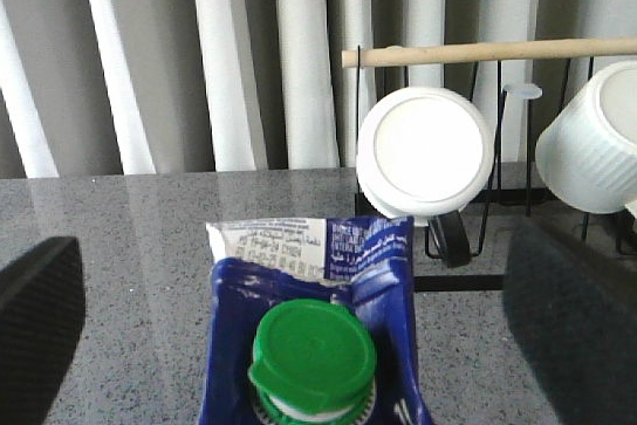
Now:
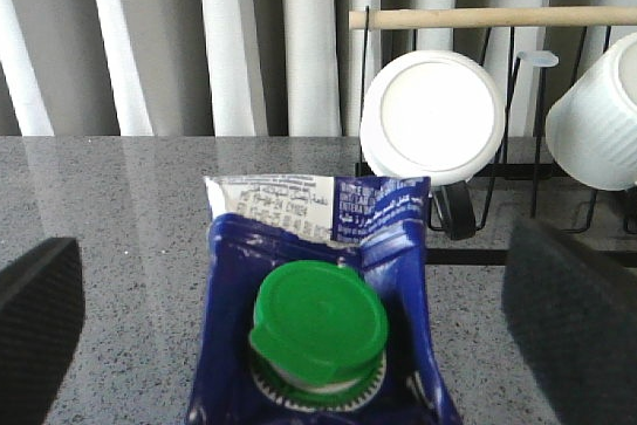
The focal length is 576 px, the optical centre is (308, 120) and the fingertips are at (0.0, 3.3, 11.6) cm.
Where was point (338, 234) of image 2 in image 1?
[331, 273]
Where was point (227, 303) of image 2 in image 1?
[228, 341]
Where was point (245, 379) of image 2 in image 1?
[247, 412]
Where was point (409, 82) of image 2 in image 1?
[400, 118]
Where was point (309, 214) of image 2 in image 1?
[303, 255]
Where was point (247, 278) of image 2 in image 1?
[246, 317]
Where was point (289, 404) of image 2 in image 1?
out of view
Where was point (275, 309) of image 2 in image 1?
[272, 346]
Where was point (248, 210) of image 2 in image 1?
[247, 253]
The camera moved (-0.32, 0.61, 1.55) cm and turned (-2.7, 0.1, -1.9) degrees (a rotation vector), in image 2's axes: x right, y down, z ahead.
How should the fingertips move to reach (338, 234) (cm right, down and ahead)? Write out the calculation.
Match in image 1: (331, 273)
Lens distortion: small
With the camera's turn undone = (331, 273) rotated by (2.7, -0.1, 1.9) degrees = (325, 245)
Disparity in x = 325 - 338 = -13 px
Pixels from centre = 325 - 308 = 17 px
Depth = (focal length · move right - pixels from centre · move ahead) / disparity = (576 · (-0.32) - 17 · 1.55) / (-13) = (-184.32 - 26.35) / (-13) = -210.67 / (-13) = 16.2 cm
Right of the camera = (x - centre x) · depth / focal length = (338 - 308) · 16.2 / 576 = 0.8 cm
Down from the camera = (y - centre y) · depth / focal length = (234 - 120) · 16.2 / 576 = 3.2 cm
Offset = (right, down, depth) - fingertips = (0.8, 3.2, 16.2) - (0.0, 3.3, 11.6) = (0.8, -0.1, 4.6) cm
Between the fingers? no
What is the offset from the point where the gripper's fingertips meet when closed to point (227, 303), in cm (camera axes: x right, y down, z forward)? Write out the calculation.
Match in image 1: (228, 341)
Lens distortion: small
With the camera's turn undone = (228, 341) rotated by (2.7, -0.1, 1.9) degrees = (222, 308)
Disparity in x = 222 - 227 = -5 px, too small to triangulate
Depth ≈ 13.4 cm
Right of the camera = (x - centre x) · depth / focal length = (227 - 308) · 13.4 / 576 = -1.9 cm
Down from the camera = (y - centre y) · depth / focal length = (303 - 120) · 13.4 / 576 = 4.3 cm
Offset = (right, down, depth) - fingertips = (-1.9, 4.3, 13.4) - (0.0, 3.3, 11.6) = (-1.9, 1.0, 1.8) cm
Between the fingers? maybe
